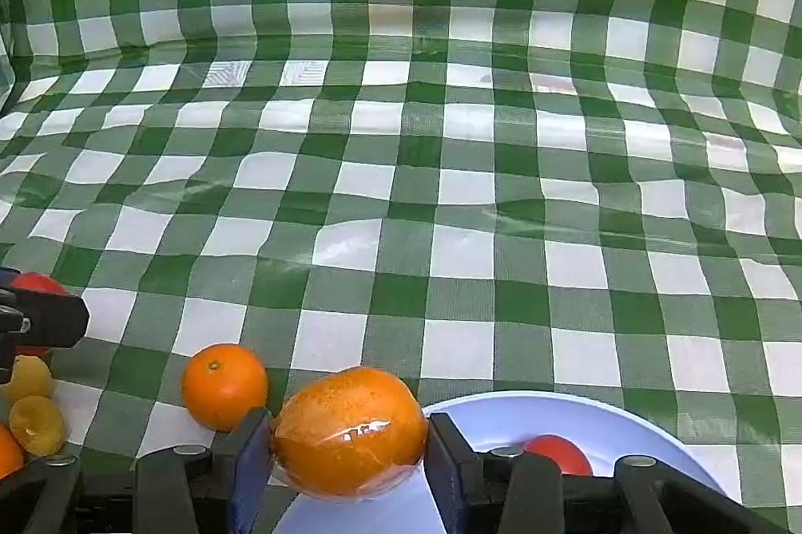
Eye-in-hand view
From the camera's own point of view, is the green checked cloth @ (x=583, y=71) toward its left or right?
Answer:
right
Suppose someone pokes the green checked cloth @ (x=583, y=71) so it slides right in the picture; does it go away from the centre or toward the centre of the frame?
Answer:
away from the centre
